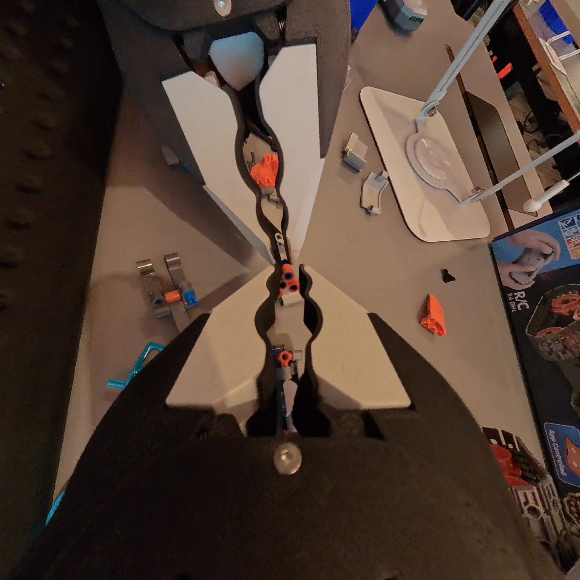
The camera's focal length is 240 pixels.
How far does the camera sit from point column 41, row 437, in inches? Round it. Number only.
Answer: 4
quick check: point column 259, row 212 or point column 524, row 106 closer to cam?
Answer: point column 259, row 212
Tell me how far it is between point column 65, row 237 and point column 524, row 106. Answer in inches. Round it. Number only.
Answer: 123
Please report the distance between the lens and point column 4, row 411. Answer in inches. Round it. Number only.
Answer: 4
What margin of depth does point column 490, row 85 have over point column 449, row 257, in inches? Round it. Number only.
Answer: 9
